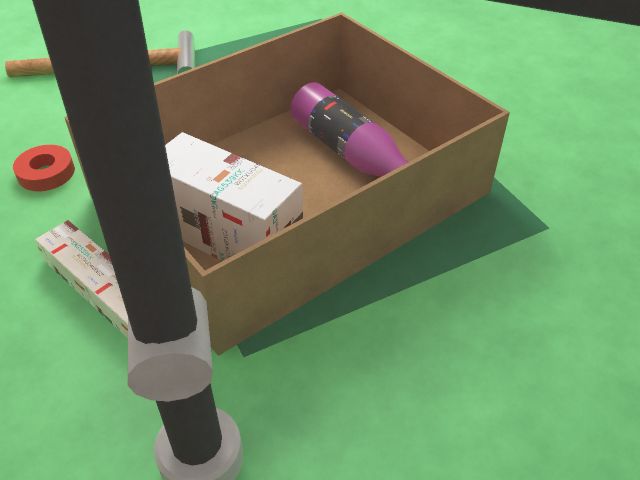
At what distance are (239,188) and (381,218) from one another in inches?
6.03

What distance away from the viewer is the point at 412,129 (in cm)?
89.5

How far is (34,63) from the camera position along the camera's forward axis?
3.290 ft

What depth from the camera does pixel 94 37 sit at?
274 millimetres

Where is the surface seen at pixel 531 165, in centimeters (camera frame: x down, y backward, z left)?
(-9.8, -87.1, -27.8)

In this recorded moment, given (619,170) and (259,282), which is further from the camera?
(619,170)

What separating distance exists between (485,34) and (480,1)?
0.120m

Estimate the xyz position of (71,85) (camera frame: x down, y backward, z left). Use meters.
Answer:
(-0.068, -0.290, 0.109)

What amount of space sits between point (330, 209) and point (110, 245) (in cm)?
30.0

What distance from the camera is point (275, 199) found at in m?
0.671

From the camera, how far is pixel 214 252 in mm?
744

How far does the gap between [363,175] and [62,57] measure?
59.4cm

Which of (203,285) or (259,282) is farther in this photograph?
(259,282)

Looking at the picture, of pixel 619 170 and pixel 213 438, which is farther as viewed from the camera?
pixel 619 170

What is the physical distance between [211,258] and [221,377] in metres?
0.157

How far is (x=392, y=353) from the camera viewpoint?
664 millimetres

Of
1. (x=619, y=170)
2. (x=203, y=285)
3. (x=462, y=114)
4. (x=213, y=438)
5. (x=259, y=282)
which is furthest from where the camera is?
(x=619, y=170)

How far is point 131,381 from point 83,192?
46.4 cm

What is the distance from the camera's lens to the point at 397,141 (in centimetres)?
90.1

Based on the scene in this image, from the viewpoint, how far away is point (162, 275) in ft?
1.255

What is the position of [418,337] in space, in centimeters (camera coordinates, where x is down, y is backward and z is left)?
(10.0, -67.8, -10.1)

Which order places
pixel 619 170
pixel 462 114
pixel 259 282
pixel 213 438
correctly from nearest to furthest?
pixel 213 438, pixel 259 282, pixel 462 114, pixel 619 170

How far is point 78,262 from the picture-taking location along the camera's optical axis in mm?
702
